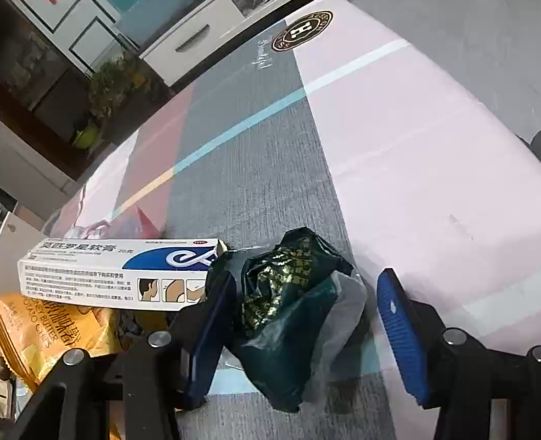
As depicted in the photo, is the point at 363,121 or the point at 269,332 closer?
the point at 269,332

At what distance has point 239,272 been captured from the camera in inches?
4.86

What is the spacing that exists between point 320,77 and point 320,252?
0.180 meters

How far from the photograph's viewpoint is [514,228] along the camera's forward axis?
0.107 m

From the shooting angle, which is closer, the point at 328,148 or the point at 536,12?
the point at 328,148

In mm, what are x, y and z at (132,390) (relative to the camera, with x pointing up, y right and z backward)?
(-41, -34, -62)

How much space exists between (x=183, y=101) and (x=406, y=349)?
414mm

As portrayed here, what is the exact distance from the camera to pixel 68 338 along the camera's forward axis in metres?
0.154

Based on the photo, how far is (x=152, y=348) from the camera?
0.256 ft

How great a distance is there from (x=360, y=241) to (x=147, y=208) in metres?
0.233

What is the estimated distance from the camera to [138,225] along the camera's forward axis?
24.3 cm

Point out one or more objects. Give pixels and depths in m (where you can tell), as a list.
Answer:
- crumpled dark green wrapper [294,314]: 0.103 m
- orange chip bag [42,331]
- white ointment box [120,274]: 0.163 m

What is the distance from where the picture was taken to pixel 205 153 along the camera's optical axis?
28.8cm

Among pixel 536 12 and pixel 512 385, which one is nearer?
pixel 512 385

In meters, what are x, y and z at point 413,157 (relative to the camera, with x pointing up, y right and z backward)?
(0.033, 0.077, -0.156)

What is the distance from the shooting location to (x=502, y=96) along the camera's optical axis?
0.557 metres

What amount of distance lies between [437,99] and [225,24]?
5.500 ft

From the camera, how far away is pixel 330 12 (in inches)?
11.98
